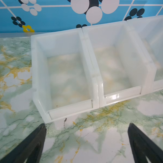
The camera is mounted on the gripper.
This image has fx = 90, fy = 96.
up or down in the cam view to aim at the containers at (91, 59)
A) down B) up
B)
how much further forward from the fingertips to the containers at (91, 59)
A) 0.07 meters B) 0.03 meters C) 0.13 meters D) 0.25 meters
C)
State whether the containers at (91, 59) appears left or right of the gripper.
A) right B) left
A)
